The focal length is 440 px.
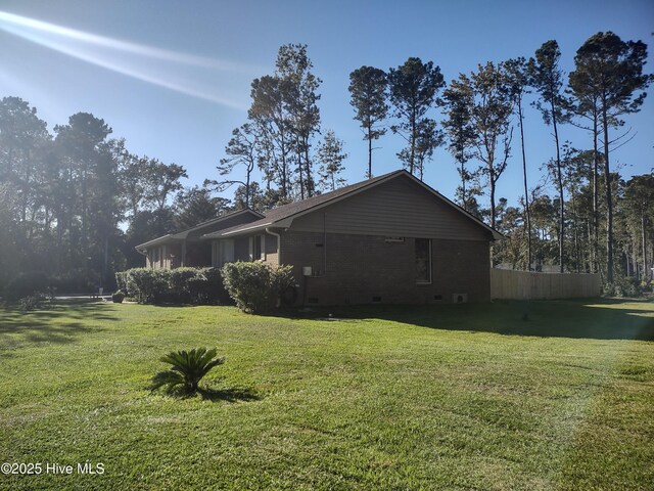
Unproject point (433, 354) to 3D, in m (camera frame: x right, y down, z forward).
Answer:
(1.76, 1.80, 7.30)

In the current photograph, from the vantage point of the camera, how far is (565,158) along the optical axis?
40.8m

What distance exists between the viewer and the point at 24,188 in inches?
1743

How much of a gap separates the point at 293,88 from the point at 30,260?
78.4ft

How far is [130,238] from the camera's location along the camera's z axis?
4803cm

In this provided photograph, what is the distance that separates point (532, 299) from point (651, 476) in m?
23.7

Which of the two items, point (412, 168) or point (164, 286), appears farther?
point (412, 168)

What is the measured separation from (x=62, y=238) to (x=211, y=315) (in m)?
42.7

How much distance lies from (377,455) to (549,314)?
14.2 meters

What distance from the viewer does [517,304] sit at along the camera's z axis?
20.1m

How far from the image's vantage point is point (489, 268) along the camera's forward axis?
20.8 m

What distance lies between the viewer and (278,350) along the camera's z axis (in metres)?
7.47

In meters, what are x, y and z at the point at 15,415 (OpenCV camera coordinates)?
(-2.98, 1.63, 4.23)

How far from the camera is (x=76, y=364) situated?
255 inches

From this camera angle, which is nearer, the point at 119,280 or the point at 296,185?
the point at 119,280

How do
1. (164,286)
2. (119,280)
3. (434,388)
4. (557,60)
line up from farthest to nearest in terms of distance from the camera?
1. (557,60)
2. (119,280)
3. (164,286)
4. (434,388)

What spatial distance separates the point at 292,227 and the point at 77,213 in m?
41.6

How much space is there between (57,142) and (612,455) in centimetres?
5248

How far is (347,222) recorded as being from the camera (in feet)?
56.0

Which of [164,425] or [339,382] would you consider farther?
[339,382]

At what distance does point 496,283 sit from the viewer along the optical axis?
76.1 ft

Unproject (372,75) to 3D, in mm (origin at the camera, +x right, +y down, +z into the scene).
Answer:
(3603, -13482, 35031)

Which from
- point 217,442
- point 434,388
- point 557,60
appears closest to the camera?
point 217,442
